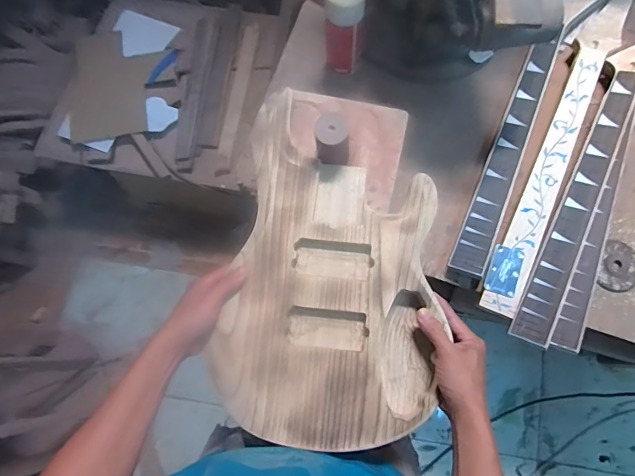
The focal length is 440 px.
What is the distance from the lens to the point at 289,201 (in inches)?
24.05

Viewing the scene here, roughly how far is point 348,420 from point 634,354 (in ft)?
3.387

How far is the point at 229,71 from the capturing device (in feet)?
4.211

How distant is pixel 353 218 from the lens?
2.015ft

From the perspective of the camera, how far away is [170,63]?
1.239 m

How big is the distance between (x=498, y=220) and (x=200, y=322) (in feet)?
1.634

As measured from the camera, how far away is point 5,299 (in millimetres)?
1459

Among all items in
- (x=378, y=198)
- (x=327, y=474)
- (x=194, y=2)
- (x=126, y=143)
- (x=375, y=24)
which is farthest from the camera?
(x=194, y=2)

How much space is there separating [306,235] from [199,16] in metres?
1.065

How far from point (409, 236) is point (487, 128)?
0.340 m

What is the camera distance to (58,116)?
124.1 cm

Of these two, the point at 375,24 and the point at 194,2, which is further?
the point at 194,2

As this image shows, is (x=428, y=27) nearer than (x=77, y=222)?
Yes

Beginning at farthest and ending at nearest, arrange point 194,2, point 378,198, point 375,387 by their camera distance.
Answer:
point 194,2
point 378,198
point 375,387

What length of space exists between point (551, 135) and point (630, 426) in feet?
3.461

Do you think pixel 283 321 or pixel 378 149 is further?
pixel 378 149

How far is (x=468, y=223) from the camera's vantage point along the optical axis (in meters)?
0.729

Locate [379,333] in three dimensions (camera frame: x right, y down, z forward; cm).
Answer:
(8.1, 12.4, 55.8)

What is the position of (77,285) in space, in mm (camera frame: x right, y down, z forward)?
(-790, 158, 1487)

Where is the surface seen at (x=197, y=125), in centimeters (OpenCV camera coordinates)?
(-32.9, -31.1, 122.6)

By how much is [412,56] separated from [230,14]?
762 millimetres

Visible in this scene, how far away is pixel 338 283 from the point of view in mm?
576

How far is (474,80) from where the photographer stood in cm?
82.1
